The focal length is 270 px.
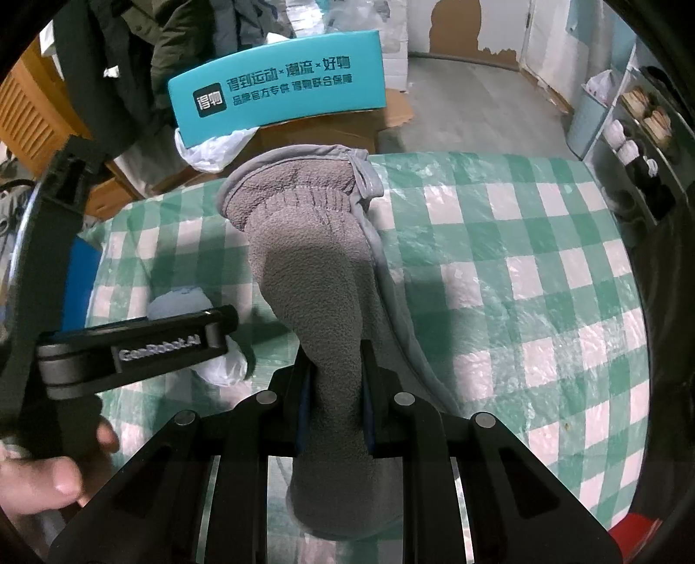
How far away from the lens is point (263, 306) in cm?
20.5

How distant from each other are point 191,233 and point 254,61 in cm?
27.9

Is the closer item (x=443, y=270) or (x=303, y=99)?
(x=443, y=270)

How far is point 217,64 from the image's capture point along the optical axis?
10.70 inches

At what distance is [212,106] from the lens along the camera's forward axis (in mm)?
324

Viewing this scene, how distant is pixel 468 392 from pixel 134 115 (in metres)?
0.681

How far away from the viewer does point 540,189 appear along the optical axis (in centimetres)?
18.9

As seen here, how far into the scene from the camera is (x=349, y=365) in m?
0.093

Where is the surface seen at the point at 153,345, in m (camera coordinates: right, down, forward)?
(-0.070, 0.025, 0.083)

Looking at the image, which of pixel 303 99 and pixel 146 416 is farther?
pixel 303 99

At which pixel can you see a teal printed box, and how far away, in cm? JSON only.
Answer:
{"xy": [278, 100], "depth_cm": 33.4}

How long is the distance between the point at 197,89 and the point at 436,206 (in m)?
0.393

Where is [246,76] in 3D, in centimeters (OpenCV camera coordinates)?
(-13.4, -30.4, 29.6)

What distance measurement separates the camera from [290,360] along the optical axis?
18.8 centimetres

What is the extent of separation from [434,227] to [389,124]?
350 millimetres

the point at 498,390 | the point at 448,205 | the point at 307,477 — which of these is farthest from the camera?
the point at 448,205

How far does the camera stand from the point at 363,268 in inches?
4.84

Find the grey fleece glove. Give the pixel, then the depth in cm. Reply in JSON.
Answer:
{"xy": [313, 269], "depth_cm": 10.1}

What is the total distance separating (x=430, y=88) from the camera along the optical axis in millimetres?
864
